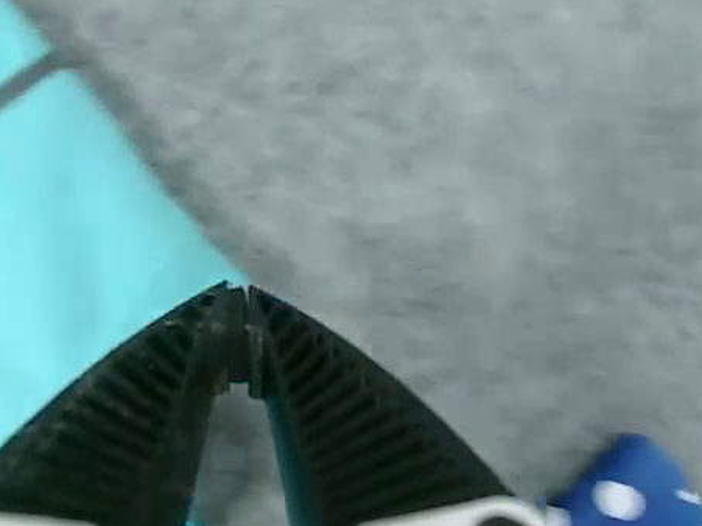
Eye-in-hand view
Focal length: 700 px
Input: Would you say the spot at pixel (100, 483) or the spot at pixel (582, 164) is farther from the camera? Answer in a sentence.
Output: Measured from the camera, the farther of the spot at pixel (100, 483) and the spot at pixel (582, 164) is the spot at pixel (582, 164).
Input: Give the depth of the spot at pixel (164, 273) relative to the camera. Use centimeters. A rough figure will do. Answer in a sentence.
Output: The estimated depth of the spot at pixel (164, 273) from the camera is 16 cm.
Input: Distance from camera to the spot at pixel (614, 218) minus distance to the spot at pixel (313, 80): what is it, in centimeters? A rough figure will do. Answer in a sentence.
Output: Along the optical axis, the spot at pixel (614, 218) is offset behind the spot at pixel (313, 80) by 3 cm.
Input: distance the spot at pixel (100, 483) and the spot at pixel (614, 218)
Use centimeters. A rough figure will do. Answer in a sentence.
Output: The direct distance between the spot at pixel (100, 483) and the spot at pixel (614, 218) works out to 16 cm.
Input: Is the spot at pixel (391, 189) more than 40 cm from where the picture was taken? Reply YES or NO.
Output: NO
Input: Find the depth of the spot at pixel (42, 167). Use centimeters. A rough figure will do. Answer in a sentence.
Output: The spot at pixel (42, 167) lies at roughly 16 cm from the camera.
